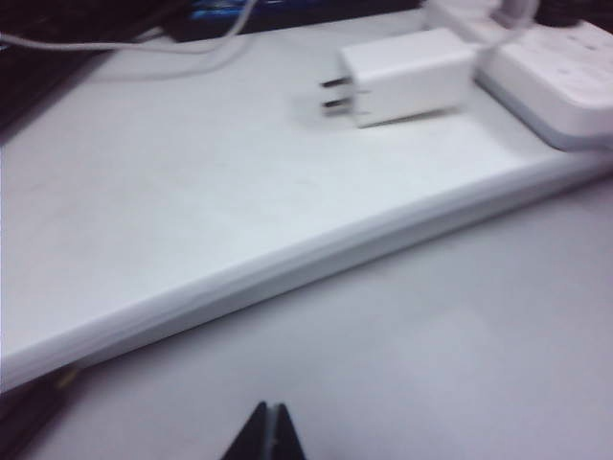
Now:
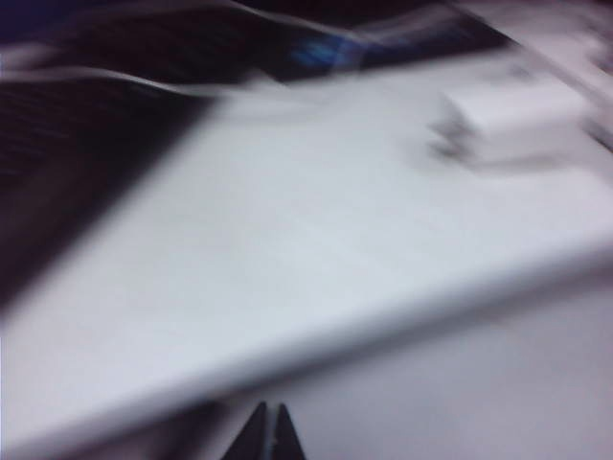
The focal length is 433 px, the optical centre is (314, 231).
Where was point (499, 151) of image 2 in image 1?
[381, 107]
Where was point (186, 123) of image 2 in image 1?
[51, 83]
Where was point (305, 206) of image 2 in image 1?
[180, 170]
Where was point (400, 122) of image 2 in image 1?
[293, 79]
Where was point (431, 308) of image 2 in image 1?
[302, 268]
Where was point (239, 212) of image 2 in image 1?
[106, 179]
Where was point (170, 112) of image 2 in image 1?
[31, 71]
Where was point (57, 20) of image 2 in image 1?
out of view
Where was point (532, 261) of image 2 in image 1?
[404, 215]
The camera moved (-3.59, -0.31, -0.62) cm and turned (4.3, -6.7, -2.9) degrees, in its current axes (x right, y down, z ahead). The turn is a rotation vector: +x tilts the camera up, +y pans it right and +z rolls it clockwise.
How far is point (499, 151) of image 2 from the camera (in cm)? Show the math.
Same point in image 1: (381, 107)
Lens distortion: small
Corrected for the turn = (381, 107) rotated by (-4.3, 6.7, 2.9) degrees = (438, 144)
Parallax in x = 438 - 499 = -61 px
Pixels from centre = 438 - 314 = 124 px
Depth = (focal length · move right - pixels from centre · move ahead) / parallax = (433 · (-3.59) - 124 · (-0.62)) / (-61) = (-1554.47 - (-76.88)) / (-61) = -1477.59 / (-61) = 24.2 cm
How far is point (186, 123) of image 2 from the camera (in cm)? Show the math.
Same point in image 1: (51, 83)
Lens distortion: small
Corrected for the turn = (51, 83) rotated by (-4.3, 6.7, 2.9) degrees = (127, 115)
Parallax in x = 127 - 186 = -59 px
Pixels from centre = 127 - 314 = -187 px
Depth = (focal length · move right - pixels from centre · move ahead) / parallax = (433 · (-3.59) - (-187) · (-0.62)) / (-59) = (-1554.47 - 115.94) / (-59) = -1670.41 / (-59) = 28.3 cm
